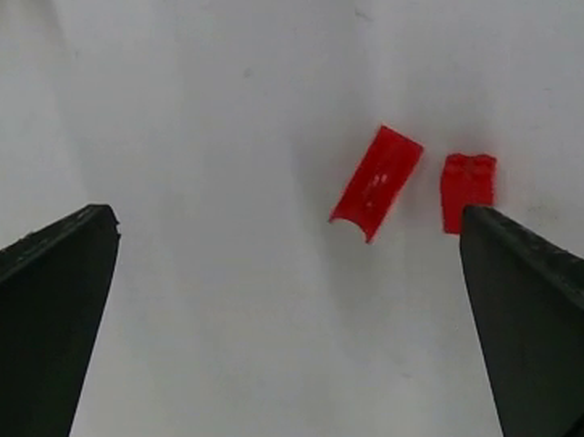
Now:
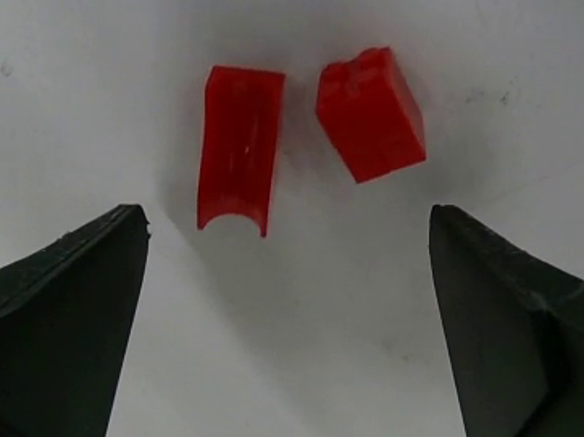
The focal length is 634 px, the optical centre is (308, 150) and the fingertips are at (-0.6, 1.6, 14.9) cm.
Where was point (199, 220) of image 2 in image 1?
[331, 216]
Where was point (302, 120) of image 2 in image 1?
[424, 180]
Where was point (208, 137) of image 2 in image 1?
[360, 167]
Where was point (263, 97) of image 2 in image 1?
[405, 156]
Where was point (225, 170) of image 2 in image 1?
[361, 191]
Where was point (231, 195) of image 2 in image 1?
[357, 208]
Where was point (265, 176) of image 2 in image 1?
[385, 205]
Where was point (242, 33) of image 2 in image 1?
[410, 112]
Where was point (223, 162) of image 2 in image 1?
[362, 185]
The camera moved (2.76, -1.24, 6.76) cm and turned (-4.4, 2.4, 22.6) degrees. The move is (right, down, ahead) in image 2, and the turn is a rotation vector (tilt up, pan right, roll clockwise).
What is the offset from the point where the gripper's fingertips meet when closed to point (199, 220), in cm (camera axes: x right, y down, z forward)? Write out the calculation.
Match in image 1: (331, 216)
Lens distortion: small
With the camera's turn undone = (331, 216) rotated by (4.4, -2.4, -22.6) degrees = (319, 160)
Disparity in x = 319 - 199 = 120 px
Pixels from centre = 319 - 308 = 11 px
Depth = (focal length × move right - pixels from centre × move ahead) / disparity = (634 × 2.76 - 11 × 6.76) / 120 = (1749.84 - 74.36) / 120 = 1675.48 / 120 = 14.0 cm
Right of the camera = (x - centre x) × depth / focal length = (199 - 308) × 14.0 / 634 = -2.4 cm
Down from the camera = (y - centre y) × depth / focal length = (220 - 150) × 14.0 / 634 = 1.5 cm
Offset = (right, down, depth) - fingertips = (-2.4, 1.5, 14.0) - (-0.6, 1.6, 14.9) = (-1.8, -0.1, -0.9) cm
Between the fingers? yes
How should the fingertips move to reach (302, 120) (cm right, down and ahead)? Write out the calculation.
Match in image 1: (424, 180)
Lens distortion: small
With the camera's turn undone = (424, 180) rotated by (4.4, -2.4, -22.6) degrees = (391, 91)
Disparity in x = 391 - 302 = 89 px
Pixels from centre = 391 - 308 = 83 px
Depth = (focal length × move right - pixels from centre × move ahead) / disparity = (634 × 2.76 - 83 × 6.76) / 89 = (1749.84 - 561.08) / 89 = 1188.76 / 89 = 13.4 cm
Right of the camera = (x - centre x) × depth / focal length = (302 - 308) × 13.4 / 634 = -0.1 cm
Down from the camera = (y - centre y) × depth / focal length = (120 - 150) × 13.4 / 634 = -0.6 cm
Offset = (right, down, depth) - fingertips = (-0.1, -0.6, 13.4) - (-0.6, 1.6, 14.9) = (0.5, -2.2, -1.5) cm
Between the fingers? no
